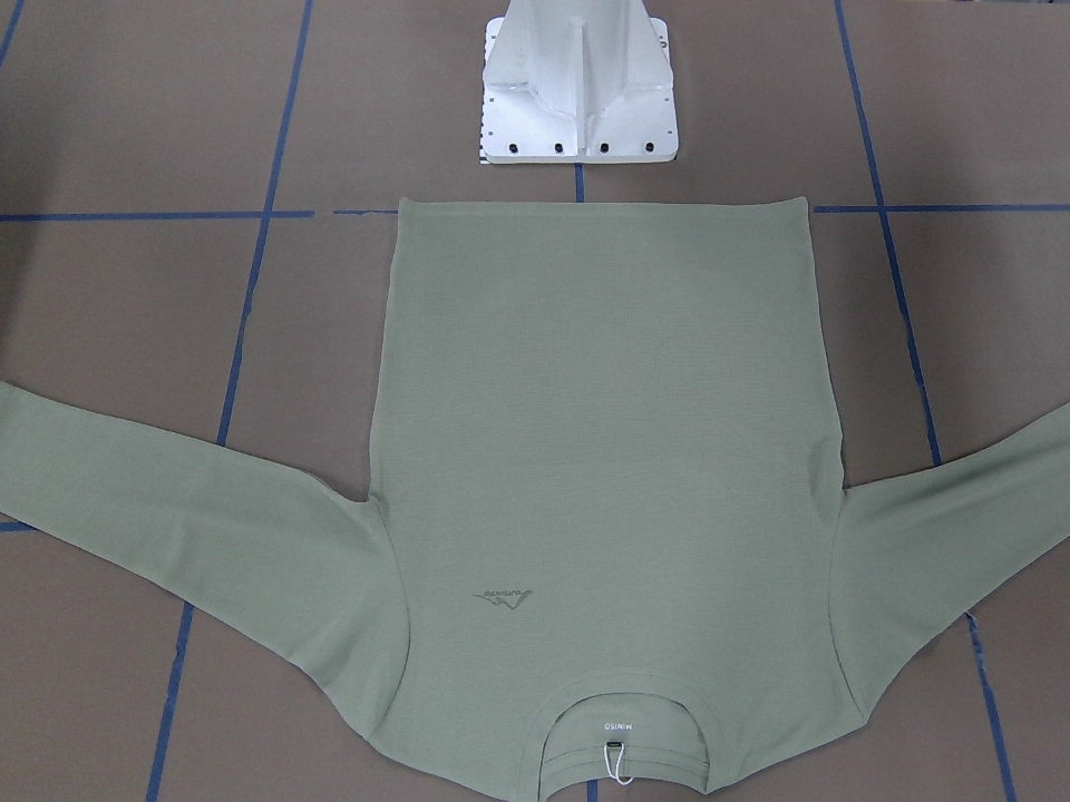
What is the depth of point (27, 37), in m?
1.073
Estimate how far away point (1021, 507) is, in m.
0.854
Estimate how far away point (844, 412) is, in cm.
88.9
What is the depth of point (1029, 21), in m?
1.192
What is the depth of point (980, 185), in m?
1.057
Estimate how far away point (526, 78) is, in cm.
104.5
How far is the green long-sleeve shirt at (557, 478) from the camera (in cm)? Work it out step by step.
Edges: (438, 758), (676, 199)
Actual size ≈ 70.8 cm
Size in the image = √((676 - 438)² + (758 - 199)²) = 608 px
Focal length ≈ 770 px
Distance from the camera = focal length × actual size / size in the image = 770 × 70.8 / 608 = 89.7 cm
